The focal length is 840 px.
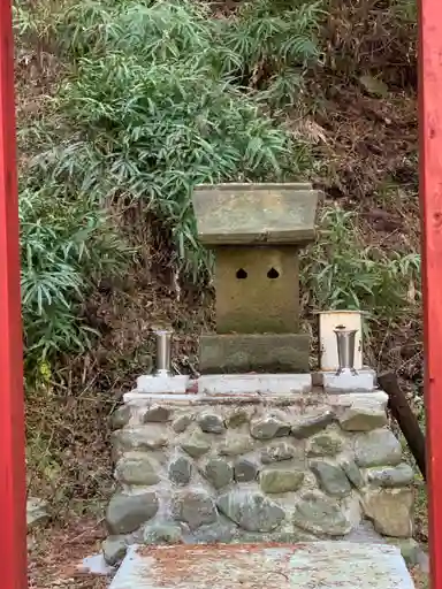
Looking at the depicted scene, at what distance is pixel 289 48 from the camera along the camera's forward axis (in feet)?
22.1

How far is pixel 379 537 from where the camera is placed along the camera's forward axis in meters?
3.69

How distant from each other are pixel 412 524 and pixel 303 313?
203 cm

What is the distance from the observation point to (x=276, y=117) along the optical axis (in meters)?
6.54

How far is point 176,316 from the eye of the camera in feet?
18.5

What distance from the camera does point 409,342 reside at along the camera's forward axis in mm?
5787

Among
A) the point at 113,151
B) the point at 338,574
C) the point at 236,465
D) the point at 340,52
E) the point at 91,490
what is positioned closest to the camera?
the point at 338,574

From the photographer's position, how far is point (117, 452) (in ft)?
12.7

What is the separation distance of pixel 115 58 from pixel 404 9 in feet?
9.10

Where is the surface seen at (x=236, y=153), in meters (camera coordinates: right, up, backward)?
(0.11, 0.95, -5.72)

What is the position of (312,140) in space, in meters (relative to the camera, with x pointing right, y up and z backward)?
(0.71, 1.18, -6.54)

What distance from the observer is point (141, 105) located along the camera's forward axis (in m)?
5.85

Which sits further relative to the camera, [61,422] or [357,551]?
[61,422]

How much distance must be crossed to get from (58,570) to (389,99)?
5.05 metres

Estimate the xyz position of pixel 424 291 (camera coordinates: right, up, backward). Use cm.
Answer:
(38, 1, -157)

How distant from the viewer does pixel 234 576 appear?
3165 millimetres

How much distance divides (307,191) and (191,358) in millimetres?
1748

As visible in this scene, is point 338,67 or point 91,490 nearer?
point 91,490

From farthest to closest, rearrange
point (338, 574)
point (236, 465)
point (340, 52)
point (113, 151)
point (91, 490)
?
point (340, 52) → point (113, 151) → point (91, 490) → point (236, 465) → point (338, 574)

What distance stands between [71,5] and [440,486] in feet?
19.7

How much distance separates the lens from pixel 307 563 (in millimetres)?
3316

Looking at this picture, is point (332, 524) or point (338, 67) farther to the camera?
point (338, 67)

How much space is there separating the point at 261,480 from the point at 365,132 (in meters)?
4.05
